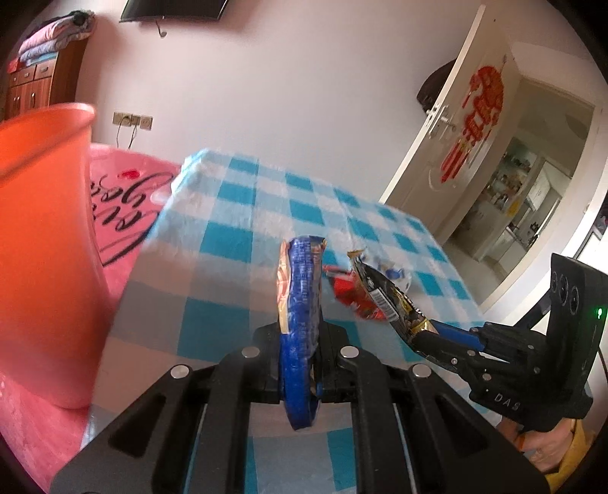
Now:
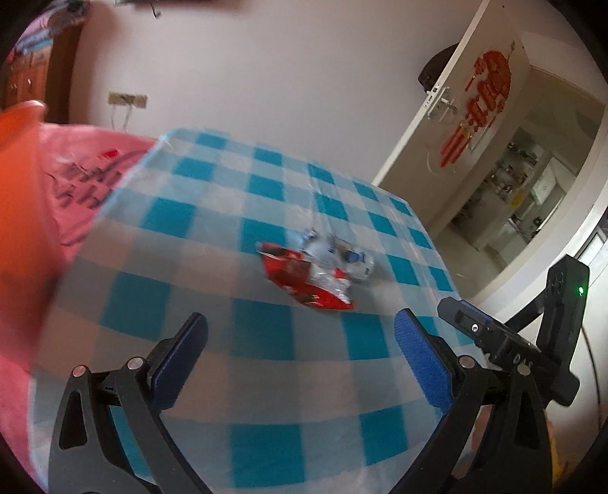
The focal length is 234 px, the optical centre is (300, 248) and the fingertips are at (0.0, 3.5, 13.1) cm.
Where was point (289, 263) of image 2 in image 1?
[355, 283]
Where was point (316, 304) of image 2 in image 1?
[377, 317]
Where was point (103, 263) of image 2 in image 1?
[165, 288]
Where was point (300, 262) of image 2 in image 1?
[361, 282]
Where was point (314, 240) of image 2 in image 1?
[364, 261]
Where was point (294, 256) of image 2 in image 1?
[354, 276]
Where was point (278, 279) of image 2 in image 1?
[345, 297]
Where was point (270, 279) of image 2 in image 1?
[336, 298]
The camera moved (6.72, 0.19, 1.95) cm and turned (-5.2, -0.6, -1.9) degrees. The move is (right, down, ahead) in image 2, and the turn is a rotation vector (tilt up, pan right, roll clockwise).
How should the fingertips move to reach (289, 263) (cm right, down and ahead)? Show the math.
Same point in image 1: (355, 283)
Lens distortion: small
With the camera's turn undone = (355, 283) rotated by (5.2, 0.6, 1.9) degrees = (356, 263)
Disparity in x = 356 - 289 = 67 px
Pixels from centre = 356 - 300 = 56 px
Depth = (focal length * move right - pixels from centre * move ahead) / disparity = (234 * 6.72 - 56 * 1.95) / 67 = (1572.48 - 109.2) / 67 = 1463.28 / 67 = 21.8 cm
Right of the camera = (x - centre x) * depth / focal length = (289 - 300) * 21.8 / 234 = -1.0 cm
Down from the camera = (y - centre y) * depth / focal length = (263 - 248) * 21.8 / 234 = 1.4 cm
From the fingertips = (right, down, depth) - fingertips = (-1.0, 1.4, 21.8) - (0.0, 3.5, 13.1) = (-1.0, -2.1, 8.7) cm
Between the fingers? no
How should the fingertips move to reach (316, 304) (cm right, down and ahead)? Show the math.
Same point in image 1: (377, 317)
Lens distortion: too large to triangulate
Depth: about 21.7 cm
Right of the camera = (x - centre x) * depth / focal length = (316 - 300) * 21.7 / 234 = 1.5 cm
Down from the camera = (y - centre y) * depth / focal length = (304 - 248) * 21.7 / 234 = 5.2 cm
From the fingertips = (right, down, depth) - fingertips = (1.5, 5.2, 21.7) - (0.0, 3.5, 13.1) = (1.5, 1.7, 8.6) cm
Between the fingers? no
